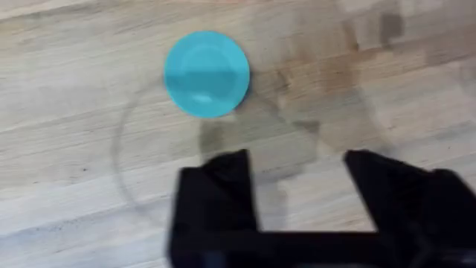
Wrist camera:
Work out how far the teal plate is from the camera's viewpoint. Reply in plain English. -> Close to 14.5 in.
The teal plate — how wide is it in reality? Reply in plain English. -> Close to 4.5 in.
